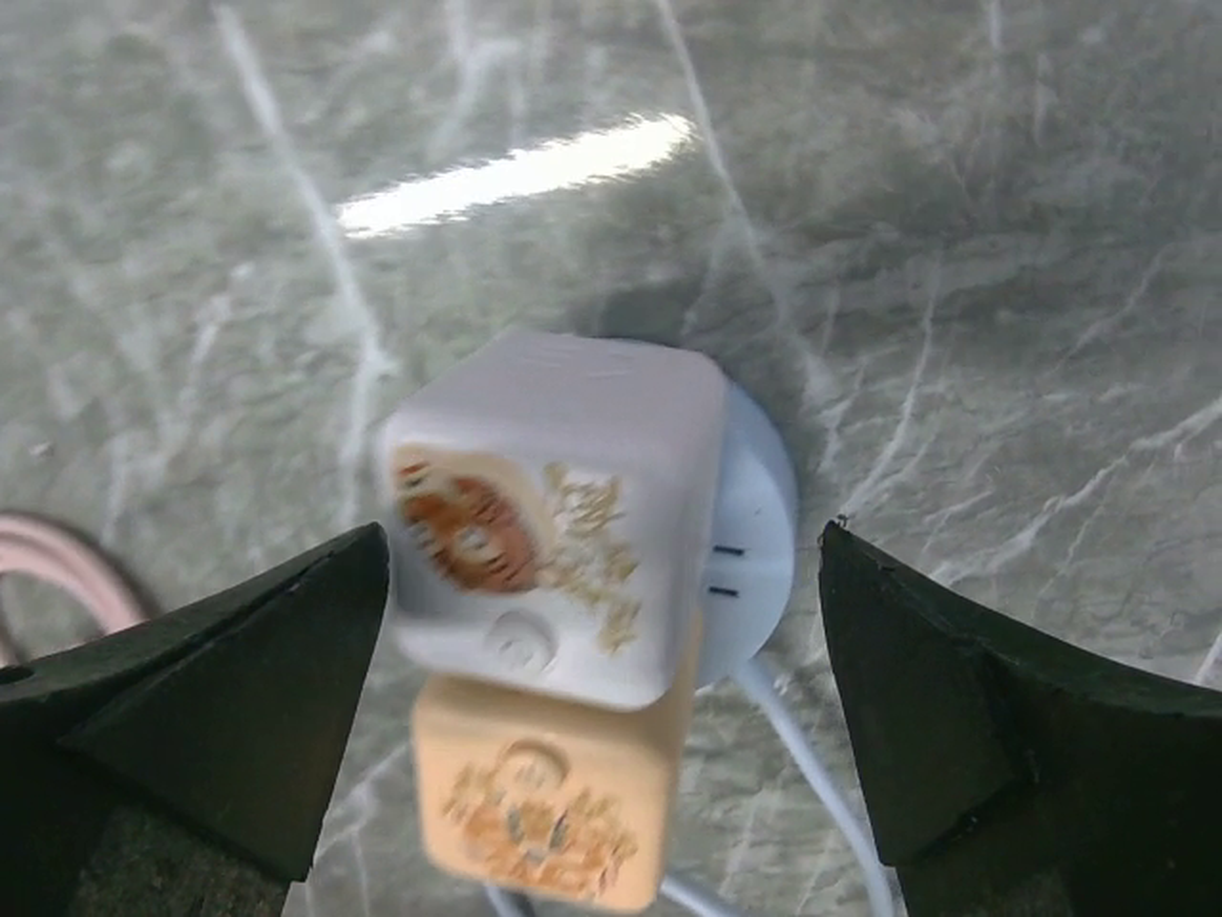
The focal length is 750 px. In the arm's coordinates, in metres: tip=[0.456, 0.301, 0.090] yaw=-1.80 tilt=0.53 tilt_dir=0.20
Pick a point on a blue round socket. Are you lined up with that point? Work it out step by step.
Blue round socket: pixel (762, 505)
Spot straight below the gripper: (598, 547)
Error right in the image: about 0.029 m
Error up in the image: about -0.007 m (measured parallel to the ground, though from here the point appears above the landing spot)
Image right, in the arm's axes = (cos(yaw), sin(yaw)) = (cos(-1.80), sin(-1.80)) = (-0.227, -0.974)
Image up, in the arm's axes = (-sin(yaw), cos(yaw)) = (0.974, -0.227)
Move = error right * image right + error up * image up = 0.029 * (-0.227, -0.974) + (-0.007) * (0.974, -0.227) = (-0.013, -0.027) m
New position = tip + move = (0.456, 0.301) + (-0.013, -0.027) = (0.443, 0.274) m
Length of the move = sqrt((-0.013)^2 + (-0.027)^2) = 0.030 m
Lined up (within 0.02 m)? 0.030 >= 0.02, so no
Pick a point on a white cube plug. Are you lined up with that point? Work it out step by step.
White cube plug: pixel (556, 505)
Spot straight below the gripper: (598, 547)
Error right in the image: about -0.001 m
Error up in the image: about 0.019 m
Image right, in the arm's axes = (cos(yaw), sin(yaw)) = (cos(-1.80), sin(-1.80)) = (-0.227, -0.974)
Image up, in the arm's axes = (-sin(yaw), cos(yaw)) = (0.974, -0.227)
Move = error right * image right + error up * image up = -0.001 * (-0.227, -0.974) + 0.019 * (0.974, -0.227) = (0.019, -0.003) m
New position = tip + move = (0.456, 0.301) + (0.019, -0.003) = (0.475, 0.298) m
Length of the move = sqrt(0.019^2 + (-0.003)^2) = 0.019 m
Lined up (within 0.02 m)? 0.019 < 0.02, so yes
